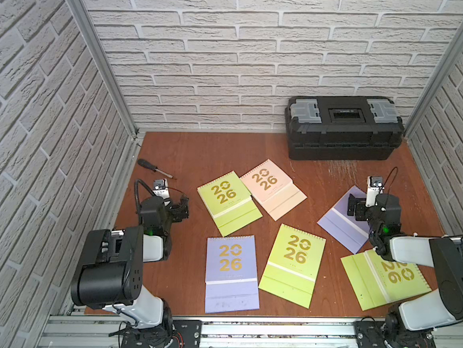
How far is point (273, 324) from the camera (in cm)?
78.5
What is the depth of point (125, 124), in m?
1.22
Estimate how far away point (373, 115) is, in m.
1.05
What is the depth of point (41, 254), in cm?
74.4
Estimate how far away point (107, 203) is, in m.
1.06
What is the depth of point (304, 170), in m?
1.10
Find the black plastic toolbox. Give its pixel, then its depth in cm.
(318, 127), 101.4 cm
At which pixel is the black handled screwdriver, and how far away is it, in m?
(144, 164), 1.109 m
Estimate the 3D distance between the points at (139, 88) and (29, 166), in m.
0.52
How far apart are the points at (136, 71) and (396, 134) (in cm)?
96.7
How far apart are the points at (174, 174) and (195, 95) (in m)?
0.32
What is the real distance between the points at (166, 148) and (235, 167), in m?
0.31
